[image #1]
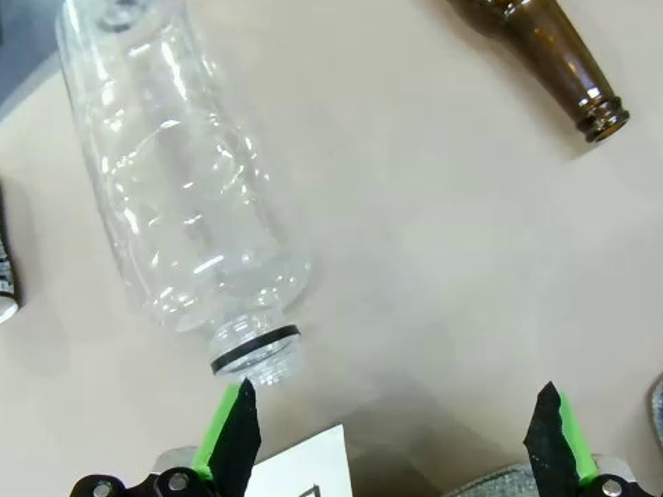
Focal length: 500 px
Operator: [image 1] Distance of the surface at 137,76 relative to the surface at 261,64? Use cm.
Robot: around 8.4cm
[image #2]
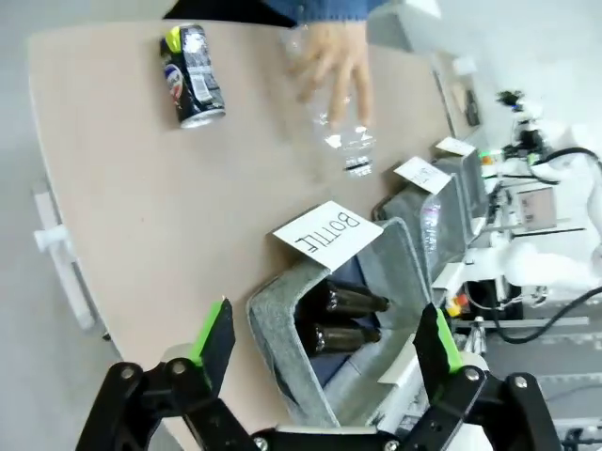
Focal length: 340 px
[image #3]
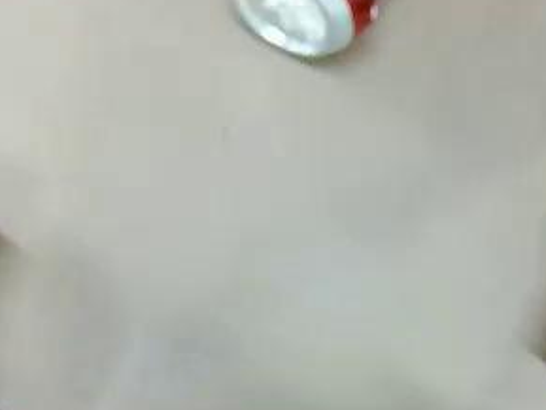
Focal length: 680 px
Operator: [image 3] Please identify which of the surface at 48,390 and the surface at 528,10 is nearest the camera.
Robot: the surface at 48,390
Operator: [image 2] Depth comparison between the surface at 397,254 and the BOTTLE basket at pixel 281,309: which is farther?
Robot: the surface at 397,254
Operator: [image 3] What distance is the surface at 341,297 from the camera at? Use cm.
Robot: around 25.2cm
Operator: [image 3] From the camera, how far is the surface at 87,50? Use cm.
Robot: around 27.0cm
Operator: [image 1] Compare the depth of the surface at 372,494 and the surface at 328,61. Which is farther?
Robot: the surface at 328,61
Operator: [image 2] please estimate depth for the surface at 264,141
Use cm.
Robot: around 45.1cm
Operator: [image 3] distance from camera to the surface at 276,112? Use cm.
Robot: around 26.7cm
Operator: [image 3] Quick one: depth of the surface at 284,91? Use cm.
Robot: around 26.9cm
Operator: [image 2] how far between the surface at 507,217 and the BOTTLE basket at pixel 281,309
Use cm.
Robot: around 257.5cm
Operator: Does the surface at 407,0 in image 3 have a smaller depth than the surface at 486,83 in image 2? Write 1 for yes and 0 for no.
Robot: 1
